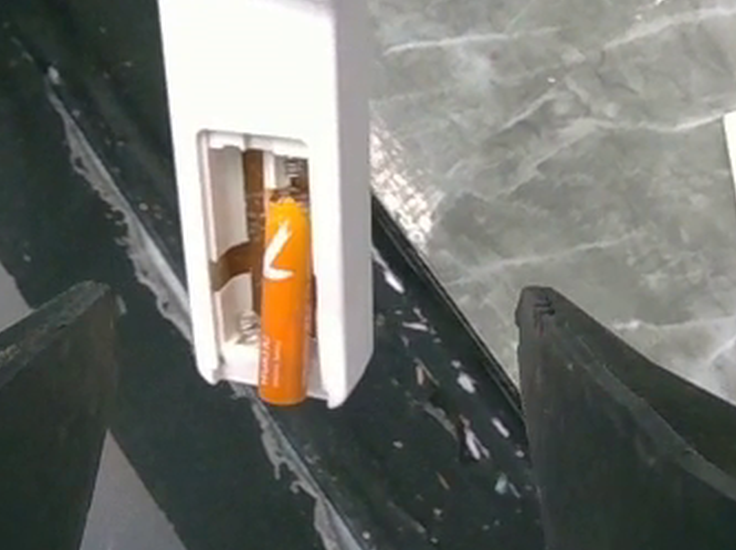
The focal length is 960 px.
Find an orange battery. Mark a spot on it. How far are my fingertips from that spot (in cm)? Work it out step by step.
Where the fingertips would meet: at (311, 301), depth ≈ 14.9 cm
Orange battery: at (288, 224), depth ≈ 18.7 cm
Ahead = object depth − fingertip depth = 18.7 − 14.9 = 3.8 cm
Right of the fingertips ≈ -0.6 cm
Down from the fingertips ≈ -1.0 cm
Straight-line distance = √(ahead² + right² + down²) = √(3.8² + (-0.6)² + (-1.0)²) = 4.0 cm
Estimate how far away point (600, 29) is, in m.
0.273
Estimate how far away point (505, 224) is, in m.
0.285
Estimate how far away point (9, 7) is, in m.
0.340
